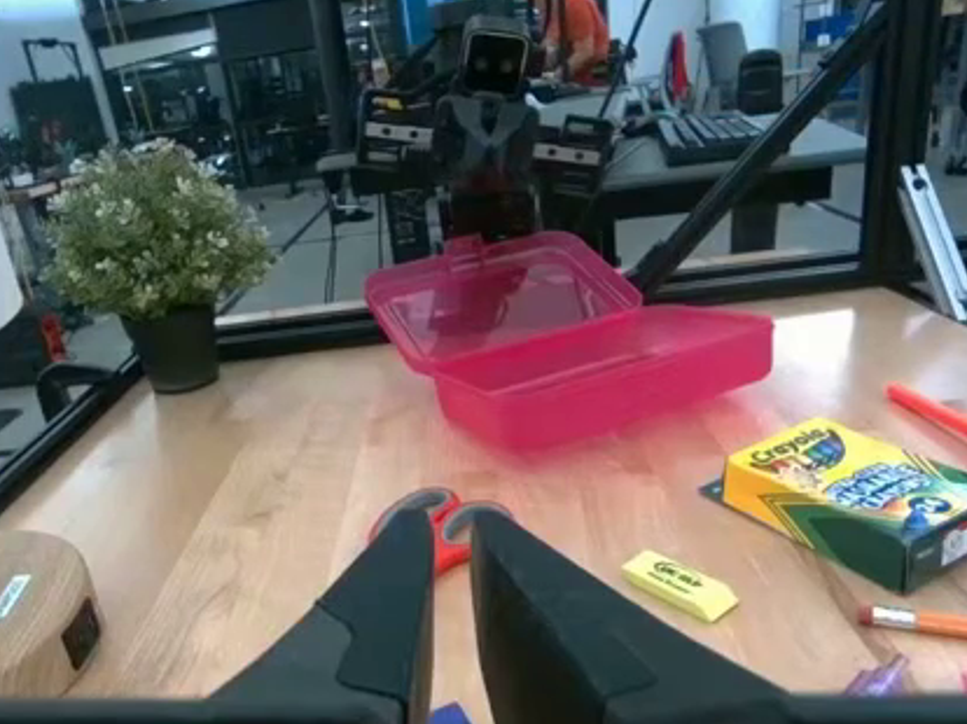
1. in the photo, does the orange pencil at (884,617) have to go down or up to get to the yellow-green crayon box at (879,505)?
up
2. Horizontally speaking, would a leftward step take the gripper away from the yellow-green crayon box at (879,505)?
yes
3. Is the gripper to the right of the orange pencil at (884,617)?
no
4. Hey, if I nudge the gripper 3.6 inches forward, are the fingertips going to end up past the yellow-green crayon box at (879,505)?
no
